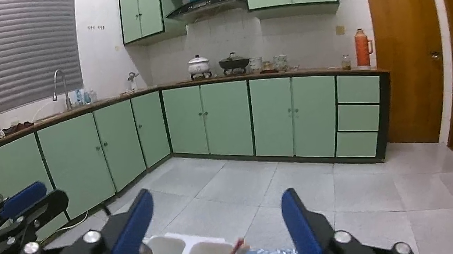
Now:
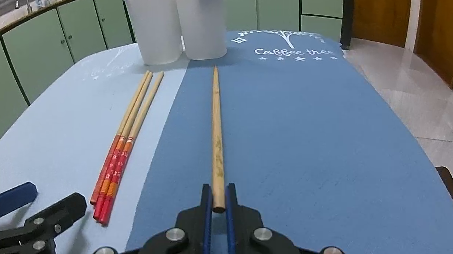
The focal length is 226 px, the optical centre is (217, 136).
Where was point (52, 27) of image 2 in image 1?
[88, 130]
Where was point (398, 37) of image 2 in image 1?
[432, 131]
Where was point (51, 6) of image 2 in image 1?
[87, 108]
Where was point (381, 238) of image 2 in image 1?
out of view
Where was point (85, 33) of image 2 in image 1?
[121, 142]
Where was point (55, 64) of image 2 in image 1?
[89, 170]
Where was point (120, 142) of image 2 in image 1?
out of view
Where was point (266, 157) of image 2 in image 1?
out of view
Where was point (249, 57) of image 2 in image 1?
out of view
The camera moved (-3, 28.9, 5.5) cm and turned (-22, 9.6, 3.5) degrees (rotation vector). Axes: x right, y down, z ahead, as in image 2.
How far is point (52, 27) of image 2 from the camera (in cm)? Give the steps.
Match in image 1: (88, 130)
Lens distortion: too large to triangulate
Estimated depth ≈ 112.8 cm
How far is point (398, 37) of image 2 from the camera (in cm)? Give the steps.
Match in image 1: (432, 131)
Lens distortion: too large to triangulate
Estimated depth ≈ 180.5 cm
